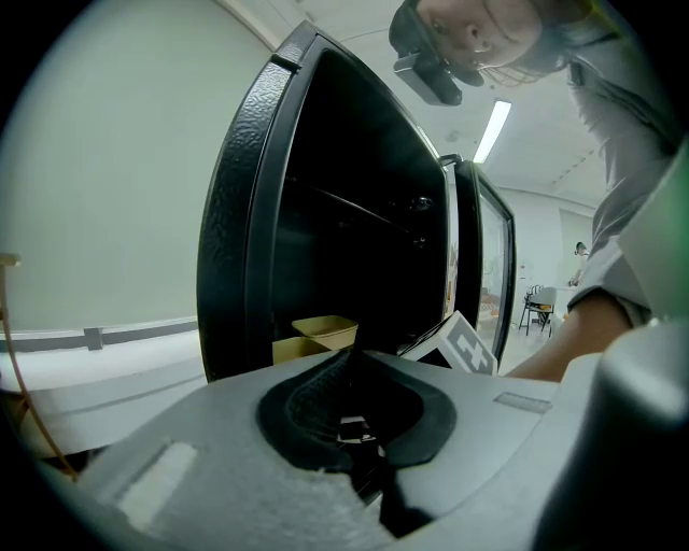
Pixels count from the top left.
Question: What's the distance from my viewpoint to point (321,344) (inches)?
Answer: 12.2 inches

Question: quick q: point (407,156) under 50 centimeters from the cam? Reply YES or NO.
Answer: YES

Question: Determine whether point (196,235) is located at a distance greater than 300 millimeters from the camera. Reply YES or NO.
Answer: YES

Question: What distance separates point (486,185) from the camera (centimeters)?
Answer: 28.4 centimeters

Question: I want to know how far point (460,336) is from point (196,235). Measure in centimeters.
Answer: 104.5 centimeters

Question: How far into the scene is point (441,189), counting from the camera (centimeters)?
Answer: 28.4 centimeters

